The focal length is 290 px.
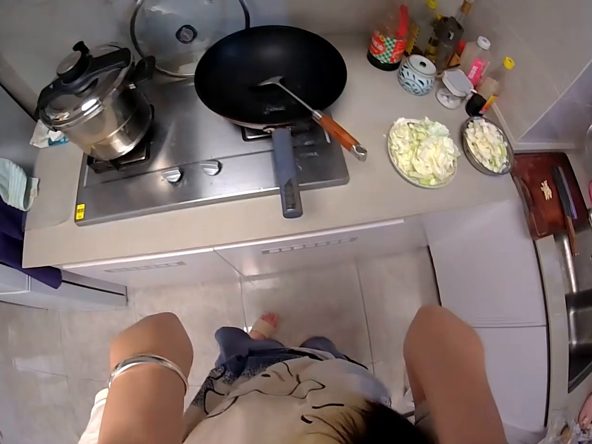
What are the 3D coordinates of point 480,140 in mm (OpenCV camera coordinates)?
(504, -218, 654)

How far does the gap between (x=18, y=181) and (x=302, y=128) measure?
2.842 feet

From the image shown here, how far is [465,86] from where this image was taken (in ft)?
2.215

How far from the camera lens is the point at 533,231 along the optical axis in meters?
0.649

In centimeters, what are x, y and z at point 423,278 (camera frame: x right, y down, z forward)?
(72.1, 31.4, 151.9)

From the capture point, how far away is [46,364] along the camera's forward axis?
1.237 meters

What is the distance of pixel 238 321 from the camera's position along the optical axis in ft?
4.594

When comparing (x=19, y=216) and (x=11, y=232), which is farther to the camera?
(x=19, y=216)

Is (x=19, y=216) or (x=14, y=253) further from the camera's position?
(x=19, y=216)

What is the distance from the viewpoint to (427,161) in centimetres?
62.6

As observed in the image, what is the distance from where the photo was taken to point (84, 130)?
48.9 centimetres

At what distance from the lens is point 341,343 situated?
4.836 ft

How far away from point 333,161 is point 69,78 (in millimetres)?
641

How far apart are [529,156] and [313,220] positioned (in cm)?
76.4

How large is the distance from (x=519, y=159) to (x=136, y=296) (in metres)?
1.827

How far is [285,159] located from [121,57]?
40.4 centimetres

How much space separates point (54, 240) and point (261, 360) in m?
0.657

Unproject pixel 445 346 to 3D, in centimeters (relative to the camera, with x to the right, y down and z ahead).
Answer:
(12.0, 9.8, 19.4)

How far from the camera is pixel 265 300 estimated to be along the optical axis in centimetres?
146.8

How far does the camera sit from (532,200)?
26.28 inches
